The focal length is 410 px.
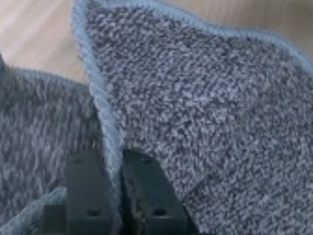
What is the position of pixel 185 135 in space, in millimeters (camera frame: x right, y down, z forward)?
(8, 5, 125)

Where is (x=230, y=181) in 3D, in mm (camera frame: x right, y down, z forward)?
(22, 20, 129)

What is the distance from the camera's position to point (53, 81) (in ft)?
0.535

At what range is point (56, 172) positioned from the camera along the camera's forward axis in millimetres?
120

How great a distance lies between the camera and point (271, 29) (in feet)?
0.777

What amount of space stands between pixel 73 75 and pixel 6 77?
0.094 feet

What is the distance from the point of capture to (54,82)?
6.41 inches

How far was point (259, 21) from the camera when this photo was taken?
0.778ft

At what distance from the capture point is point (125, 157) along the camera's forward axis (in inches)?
3.66

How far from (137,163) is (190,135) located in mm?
39

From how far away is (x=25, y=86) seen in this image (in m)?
0.155

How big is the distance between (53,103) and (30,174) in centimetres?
3.0

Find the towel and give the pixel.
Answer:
(272, 149)

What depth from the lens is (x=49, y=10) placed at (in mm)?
188
